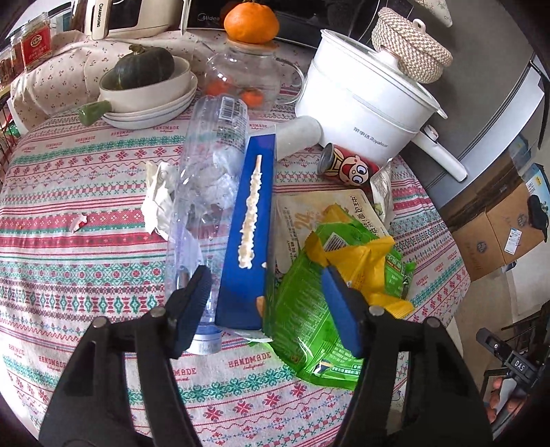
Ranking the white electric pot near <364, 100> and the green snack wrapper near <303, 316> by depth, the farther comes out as the white electric pot.
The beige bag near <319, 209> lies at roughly 25.4cm from the camera.
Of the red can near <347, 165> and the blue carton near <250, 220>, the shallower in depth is the blue carton.
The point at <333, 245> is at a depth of 21.5cm.
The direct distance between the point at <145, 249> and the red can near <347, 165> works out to 26.9cm.
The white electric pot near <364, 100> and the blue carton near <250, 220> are 23.5cm apart.
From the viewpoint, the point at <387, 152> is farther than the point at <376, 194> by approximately 3.8cm.
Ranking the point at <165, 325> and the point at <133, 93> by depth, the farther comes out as the point at <133, 93>.
